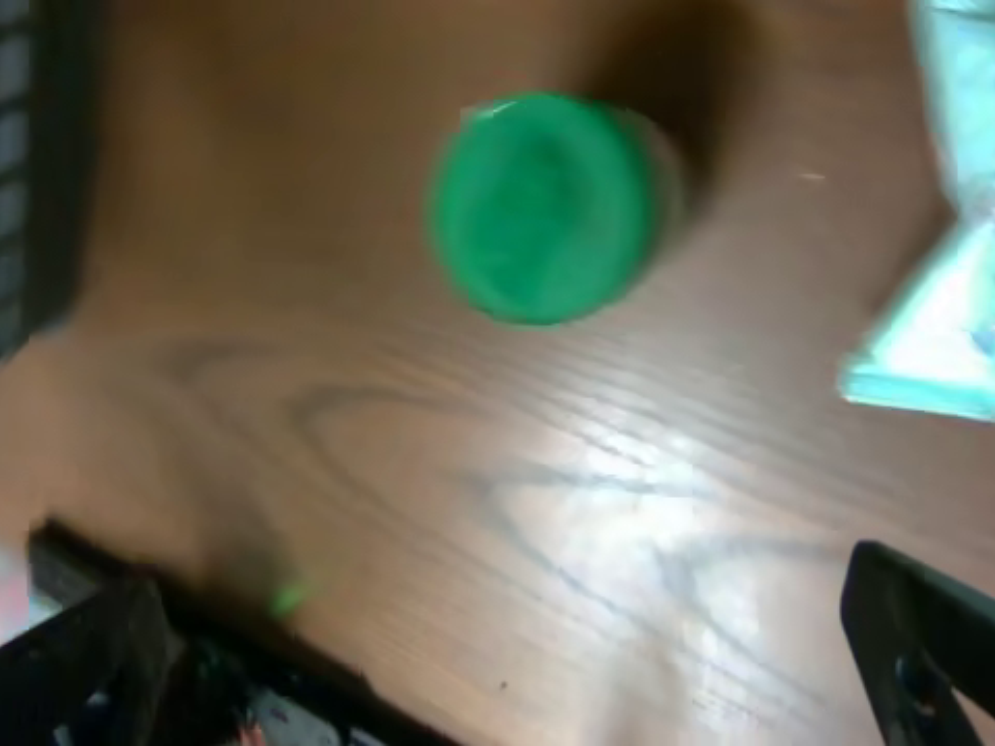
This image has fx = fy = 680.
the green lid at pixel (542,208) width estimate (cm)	6
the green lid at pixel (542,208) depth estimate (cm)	18
